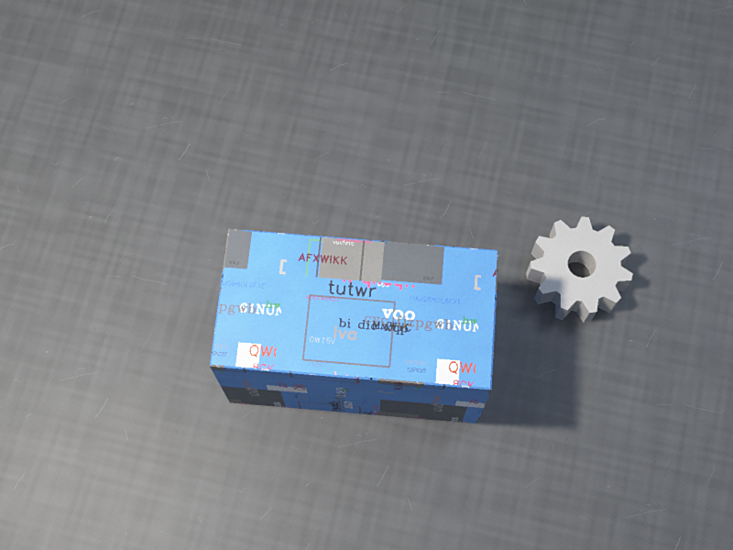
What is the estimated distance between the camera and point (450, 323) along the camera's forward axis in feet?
1.732

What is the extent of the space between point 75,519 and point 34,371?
8.2 centimetres

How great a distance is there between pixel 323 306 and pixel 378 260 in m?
0.034

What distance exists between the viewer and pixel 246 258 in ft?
1.767

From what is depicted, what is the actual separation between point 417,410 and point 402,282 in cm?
7.5

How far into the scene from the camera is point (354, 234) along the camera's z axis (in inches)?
24.65

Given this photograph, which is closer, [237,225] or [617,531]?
[617,531]

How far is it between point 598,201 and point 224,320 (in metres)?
0.228

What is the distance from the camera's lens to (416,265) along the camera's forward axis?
53.7cm

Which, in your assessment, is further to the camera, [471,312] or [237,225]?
[237,225]

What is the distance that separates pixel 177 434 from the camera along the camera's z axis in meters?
0.591

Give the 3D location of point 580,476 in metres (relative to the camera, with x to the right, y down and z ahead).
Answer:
(0.109, 0.103, 0.583)

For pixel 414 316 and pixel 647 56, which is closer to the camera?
pixel 414 316

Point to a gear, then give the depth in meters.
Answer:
(585, 253), 0.605 meters

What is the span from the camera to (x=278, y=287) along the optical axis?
53.4 centimetres

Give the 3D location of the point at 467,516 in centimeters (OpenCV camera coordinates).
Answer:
(5.1, 12.2, 57.7)

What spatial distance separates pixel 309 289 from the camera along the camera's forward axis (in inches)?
21.00

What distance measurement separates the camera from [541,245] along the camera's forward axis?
60.4 centimetres
